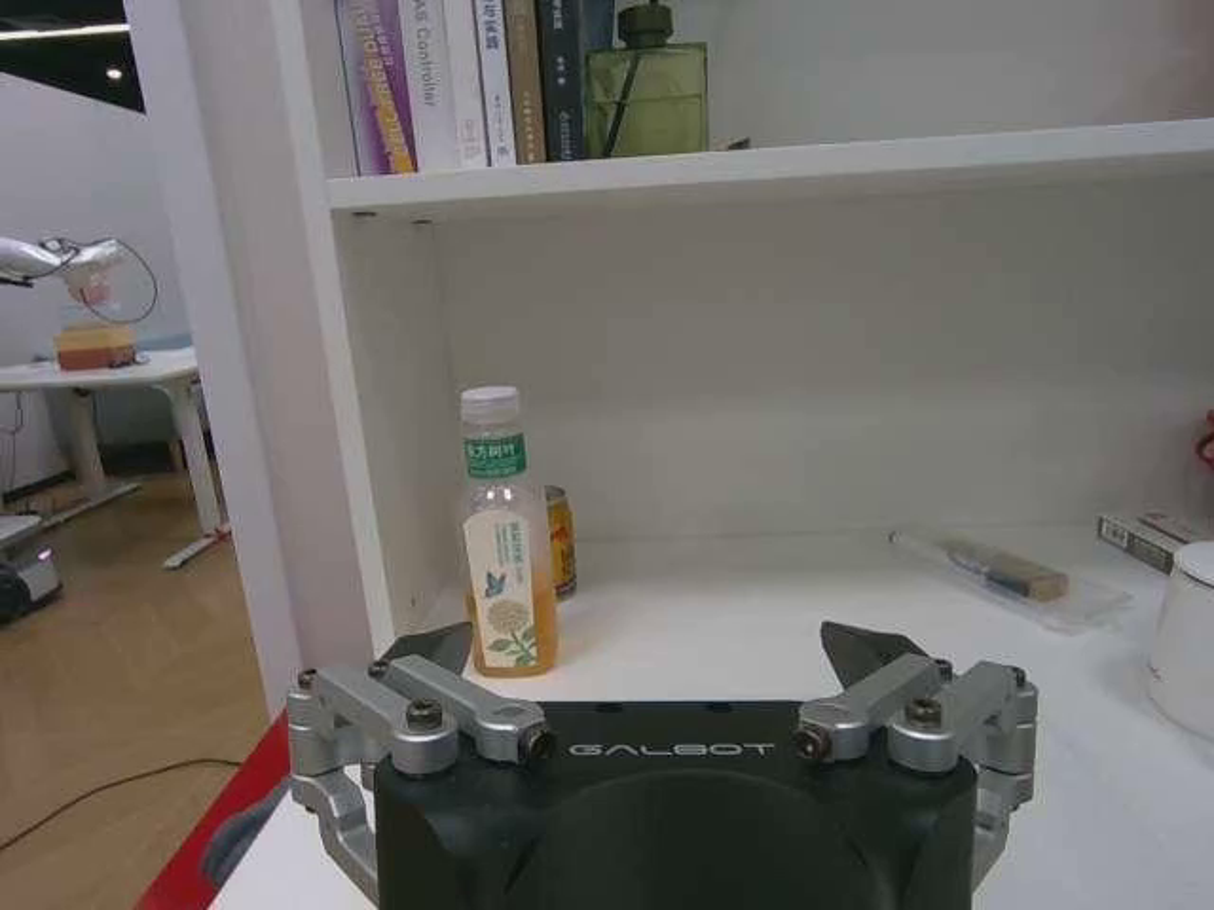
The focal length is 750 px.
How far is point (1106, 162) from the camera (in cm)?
47.0
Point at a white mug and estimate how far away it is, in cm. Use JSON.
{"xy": [1182, 655], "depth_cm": 42.9}
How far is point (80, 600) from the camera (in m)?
2.526
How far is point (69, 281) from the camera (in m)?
2.385
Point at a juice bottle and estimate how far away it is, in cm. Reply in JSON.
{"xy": [503, 516], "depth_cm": 49.7}
